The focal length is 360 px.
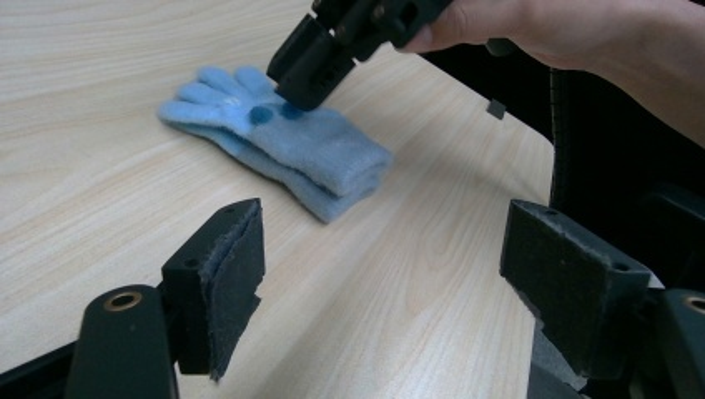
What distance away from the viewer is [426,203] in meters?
0.253

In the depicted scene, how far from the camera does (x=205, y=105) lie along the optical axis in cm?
20.9

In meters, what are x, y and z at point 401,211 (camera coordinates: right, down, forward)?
(0.032, 0.008, 0.237)

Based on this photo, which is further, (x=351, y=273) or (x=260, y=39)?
(x=260, y=39)

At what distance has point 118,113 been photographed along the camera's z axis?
19.9cm

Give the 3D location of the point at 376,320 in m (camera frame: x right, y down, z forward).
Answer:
(0.011, 0.058, 0.173)

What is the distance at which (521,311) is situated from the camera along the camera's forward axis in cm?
21.4

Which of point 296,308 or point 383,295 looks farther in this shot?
point 383,295

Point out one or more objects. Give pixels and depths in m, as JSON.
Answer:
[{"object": "glove", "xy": [283, 142], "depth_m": 0.198}]

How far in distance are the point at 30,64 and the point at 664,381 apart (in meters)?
0.290

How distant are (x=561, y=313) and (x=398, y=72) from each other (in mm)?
357

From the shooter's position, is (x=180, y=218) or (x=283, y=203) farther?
(x=283, y=203)

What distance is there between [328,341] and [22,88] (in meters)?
0.202

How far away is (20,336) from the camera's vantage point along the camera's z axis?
11.8cm

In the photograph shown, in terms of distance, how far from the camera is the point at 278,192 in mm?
206

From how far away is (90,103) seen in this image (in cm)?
19.6

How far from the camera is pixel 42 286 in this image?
130 mm

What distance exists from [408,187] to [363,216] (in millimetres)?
55
